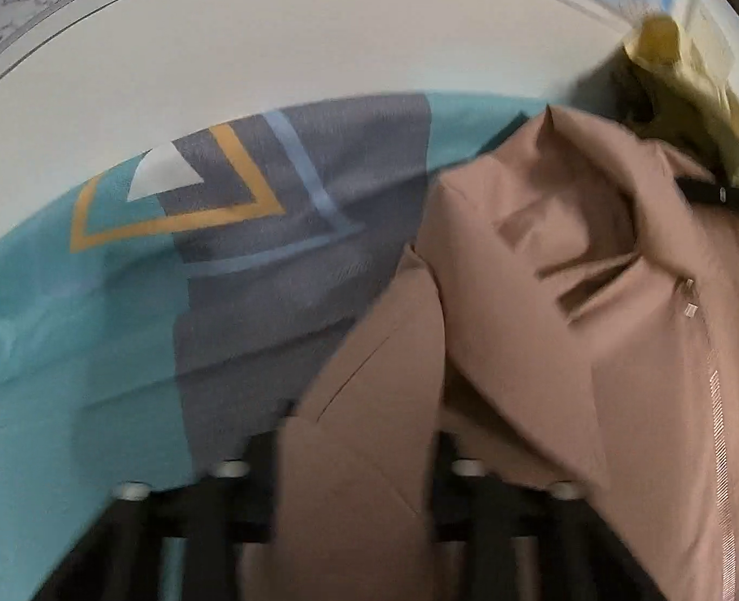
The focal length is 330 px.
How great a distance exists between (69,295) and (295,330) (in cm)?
15.6

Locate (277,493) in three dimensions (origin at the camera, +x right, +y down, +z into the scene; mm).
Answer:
(-25, 54, 79)

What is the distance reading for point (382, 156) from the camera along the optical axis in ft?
0.59

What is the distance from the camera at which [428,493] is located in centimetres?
8.1

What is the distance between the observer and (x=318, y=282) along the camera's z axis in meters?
0.17

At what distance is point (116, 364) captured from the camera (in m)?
0.14

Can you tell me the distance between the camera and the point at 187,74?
0.11 metres

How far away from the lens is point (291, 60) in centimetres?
12.7

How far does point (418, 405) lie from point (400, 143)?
0.486 ft

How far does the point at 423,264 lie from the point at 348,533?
0.10 meters

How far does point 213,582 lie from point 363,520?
0.05 m

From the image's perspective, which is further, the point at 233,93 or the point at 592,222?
the point at 592,222

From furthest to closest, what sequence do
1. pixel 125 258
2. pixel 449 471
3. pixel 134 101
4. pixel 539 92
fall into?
pixel 539 92
pixel 125 258
pixel 134 101
pixel 449 471

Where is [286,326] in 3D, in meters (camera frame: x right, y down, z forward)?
(-0.039, 0.012, 0.154)

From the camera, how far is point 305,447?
90 mm

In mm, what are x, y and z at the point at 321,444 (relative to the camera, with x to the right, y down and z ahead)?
(-14, 42, 91)

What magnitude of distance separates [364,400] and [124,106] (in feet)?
0.55

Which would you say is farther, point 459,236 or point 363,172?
point 363,172

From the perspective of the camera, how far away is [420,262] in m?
0.13

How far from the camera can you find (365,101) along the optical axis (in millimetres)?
162

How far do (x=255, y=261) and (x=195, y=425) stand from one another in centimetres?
9.7

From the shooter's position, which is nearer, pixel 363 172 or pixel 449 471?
pixel 449 471

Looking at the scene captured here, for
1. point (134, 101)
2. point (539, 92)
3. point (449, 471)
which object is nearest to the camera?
point (449, 471)
